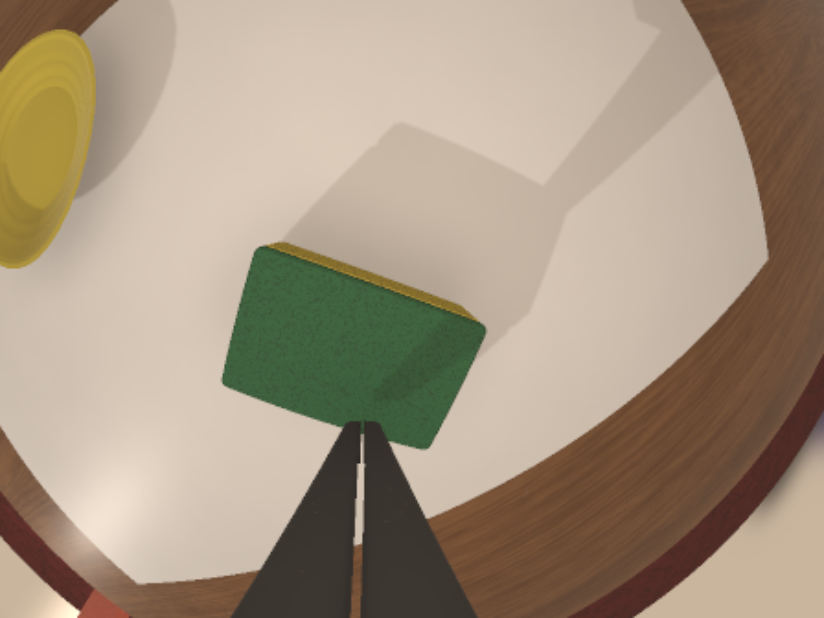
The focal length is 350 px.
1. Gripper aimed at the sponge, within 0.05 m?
Yes.
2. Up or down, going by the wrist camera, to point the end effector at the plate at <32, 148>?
Up.
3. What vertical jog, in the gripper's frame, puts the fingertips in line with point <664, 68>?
0.191 m up.
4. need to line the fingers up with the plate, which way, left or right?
Left.
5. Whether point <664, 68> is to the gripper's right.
Yes.
